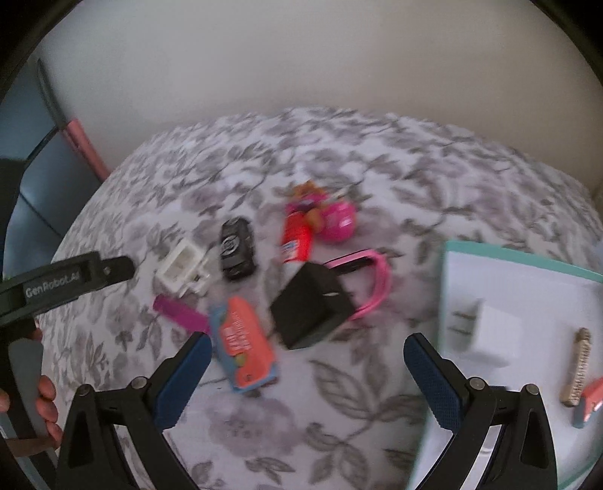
Prompt: Which one is more distant from the lens: the orange packet at x=245, y=339 or the spot at pixel x=237, y=201?
Response: The spot at pixel x=237, y=201.

Prompt: Of the spot at pixel x=307, y=104 and the white block at x=498, y=328, is the latter farther from the camera? (yes/no)
Response: No.

Prompt: I need the actual distance from the spot at pixel x=278, y=381 to the white block at x=498, y=328, not the on-screen one. (in centimetres) Round it.
Response: Around 16 cm.

Prompt: Of the two, the spot at pixel x=459, y=262 and the spot at pixel x=383, y=111, which one is farther back?
Response: The spot at pixel x=383, y=111.

Prompt: how far the orange packet at x=245, y=339 from the spot at pixel x=383, y=111
(in centimetres) Round it.
Response: Around 46 cm.

Prompt: I'm checking: the spot at pixel x=278, y=381 further than 20 cm from the camera? (yes/no)
Response: No.

Prompt: Estimate the distance from the camera to the spot at pixel x=382, y=339. (in centimetres) Round it.
Response: Around 16 cm.

Prompt: Estimate depth: the spot at pixel x=245, y=264. (in centimetres) Round it.
Response: Around 20 cm.

